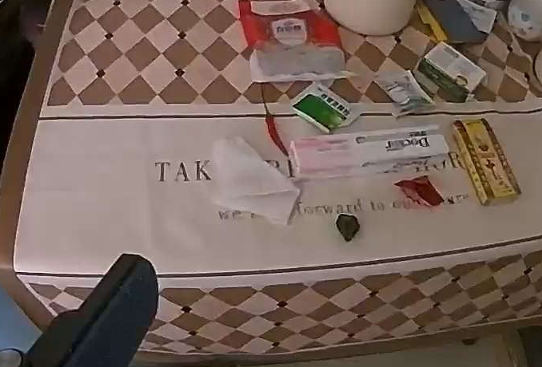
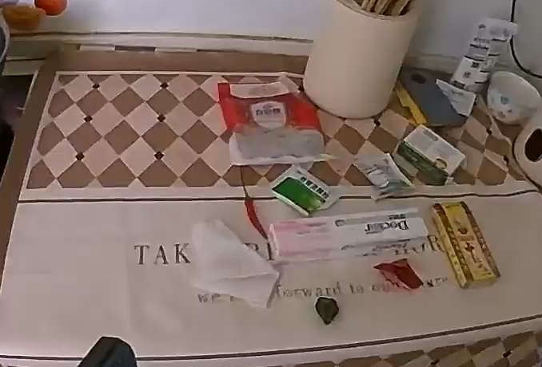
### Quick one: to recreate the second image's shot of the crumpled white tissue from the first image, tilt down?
No

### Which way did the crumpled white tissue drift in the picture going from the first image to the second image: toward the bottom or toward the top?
Toward the bottom

